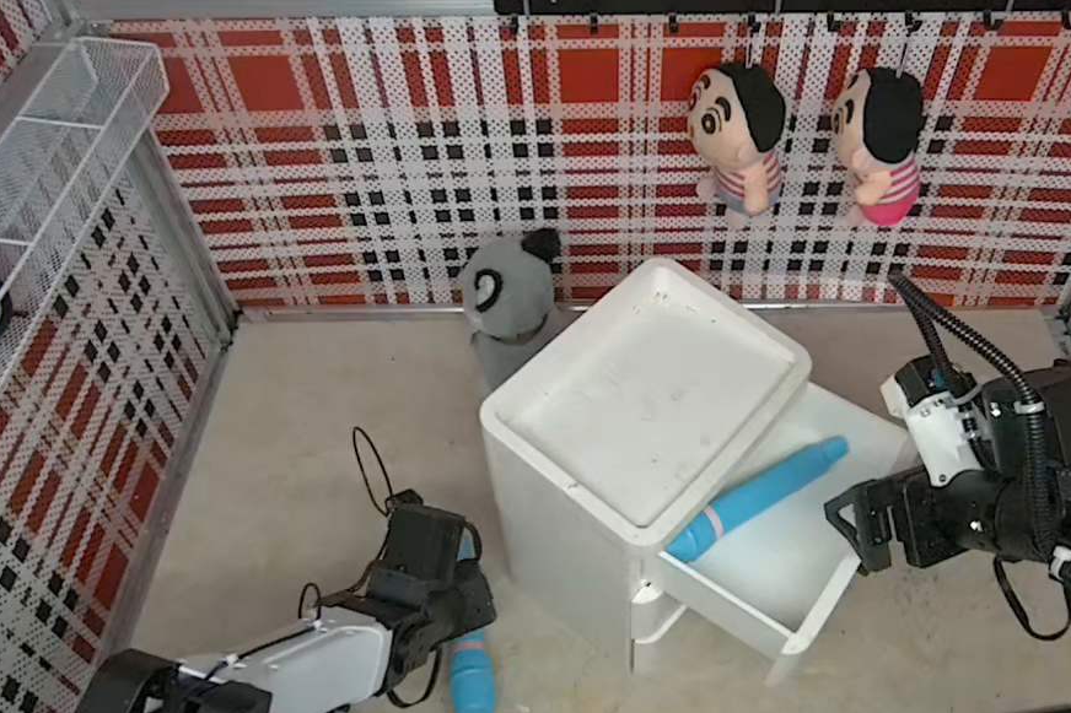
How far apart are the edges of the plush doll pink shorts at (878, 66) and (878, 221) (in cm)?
16.3
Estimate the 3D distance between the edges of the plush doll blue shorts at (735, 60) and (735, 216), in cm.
16.4
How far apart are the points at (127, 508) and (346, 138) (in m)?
0.505
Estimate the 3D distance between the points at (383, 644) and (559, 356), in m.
0.305
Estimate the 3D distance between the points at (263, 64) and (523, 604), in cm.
65.5
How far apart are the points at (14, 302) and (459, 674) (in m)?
0.495
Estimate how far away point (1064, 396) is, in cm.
54.2
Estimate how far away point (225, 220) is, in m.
1.155
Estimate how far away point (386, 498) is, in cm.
86.6
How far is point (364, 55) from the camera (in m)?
0.983
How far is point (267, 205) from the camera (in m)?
1.143
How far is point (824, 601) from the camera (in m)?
0.725
